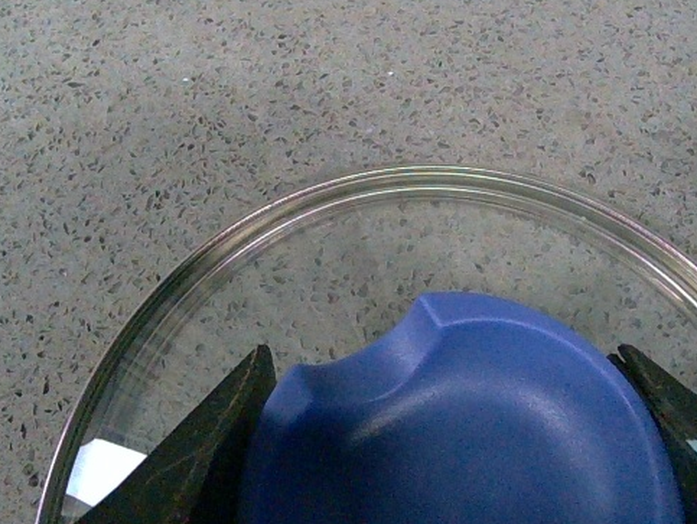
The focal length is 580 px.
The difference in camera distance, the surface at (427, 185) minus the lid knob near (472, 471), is 7.2 centimeters.
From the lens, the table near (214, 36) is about 19.9 centimeters away.
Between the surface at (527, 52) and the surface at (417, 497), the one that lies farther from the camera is the surface at (527, 52).
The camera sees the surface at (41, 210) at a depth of 16.9 centimeters.
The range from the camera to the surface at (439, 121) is 17.3 centimeters.
